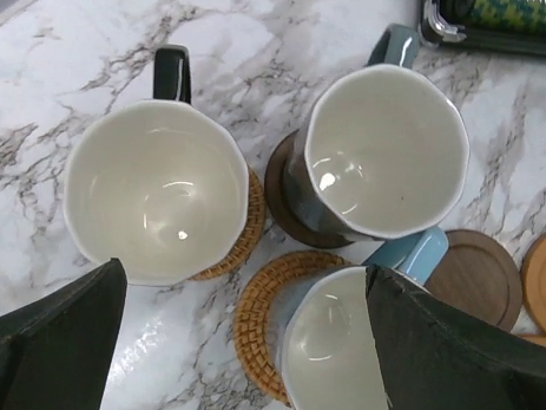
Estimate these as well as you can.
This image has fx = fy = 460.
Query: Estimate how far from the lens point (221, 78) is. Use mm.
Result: 338 millimetres
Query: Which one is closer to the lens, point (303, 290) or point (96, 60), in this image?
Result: Point (303, 290)
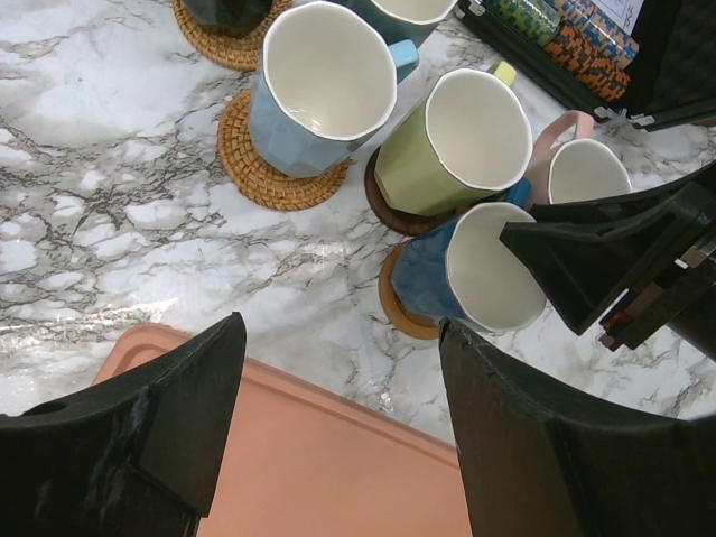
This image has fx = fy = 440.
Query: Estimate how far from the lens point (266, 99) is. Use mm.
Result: 248 millimetres
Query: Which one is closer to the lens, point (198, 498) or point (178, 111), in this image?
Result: Point (198, 498)
